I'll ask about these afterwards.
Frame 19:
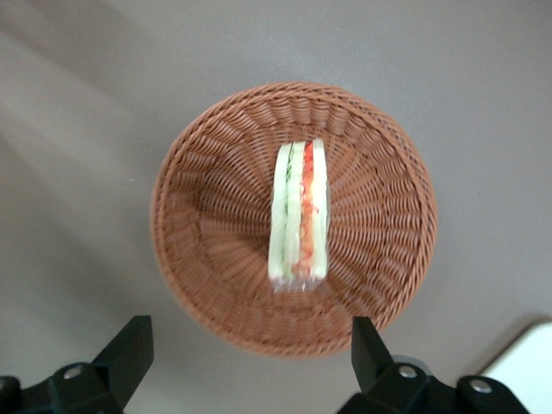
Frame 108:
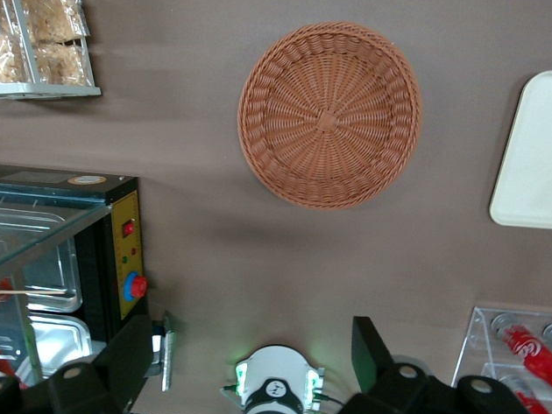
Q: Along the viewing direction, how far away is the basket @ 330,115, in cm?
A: 58.3 centimetres
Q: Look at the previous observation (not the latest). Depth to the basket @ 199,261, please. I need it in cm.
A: 39.1 centimetres
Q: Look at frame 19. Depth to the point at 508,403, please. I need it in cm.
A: 8.8 centimetres
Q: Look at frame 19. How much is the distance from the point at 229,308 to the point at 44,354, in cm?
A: 27.8 centimetres
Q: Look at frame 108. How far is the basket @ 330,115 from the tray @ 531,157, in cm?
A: 36.1 centimetres
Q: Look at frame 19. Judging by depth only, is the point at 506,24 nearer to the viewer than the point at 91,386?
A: no
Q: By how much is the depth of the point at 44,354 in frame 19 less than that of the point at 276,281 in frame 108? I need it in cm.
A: 25.3 centimetres
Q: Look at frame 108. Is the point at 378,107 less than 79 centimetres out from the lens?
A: yes
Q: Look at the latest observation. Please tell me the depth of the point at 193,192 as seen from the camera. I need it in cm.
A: 66.1 centimetres
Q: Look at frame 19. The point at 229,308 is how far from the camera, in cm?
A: 38.9 centimetres
